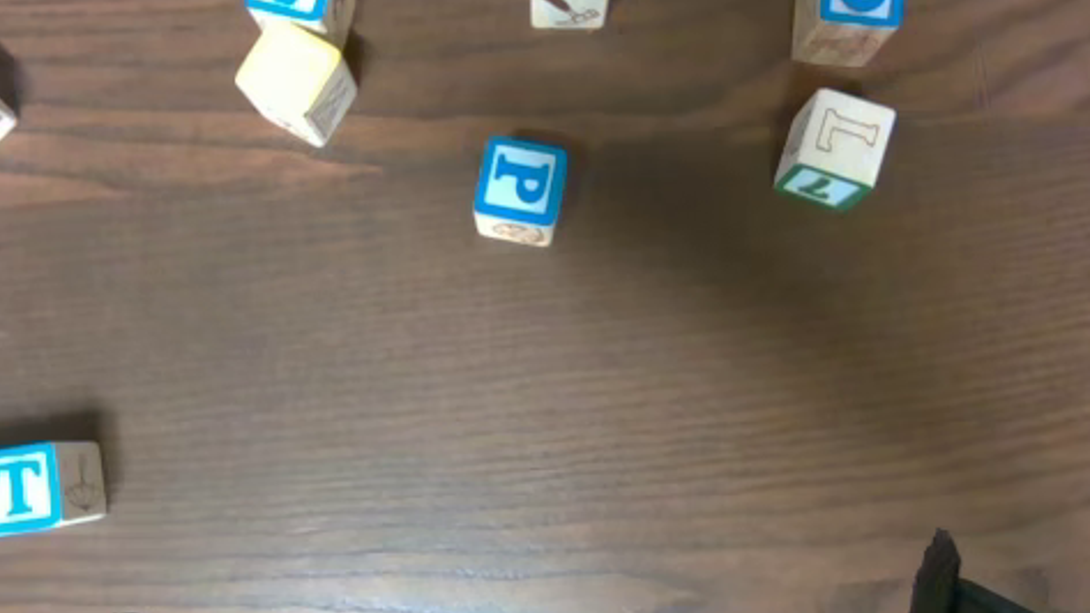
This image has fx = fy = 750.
Q1. Grasp planning: width of the blue-framed cube located at <521, 173>? Tell me briefly.
A1. About 3.1 cm across.

Q2. distance from camera to the blue-framed cube located at <521, 173>? Tell me briefly.
A2. Roughly 27.3 cm from the viewpoint.

Q3. Give me the depth of the yellow cube located at <296, 81>. Tell me briefly.
A3. About 27.5 cm from the camera.

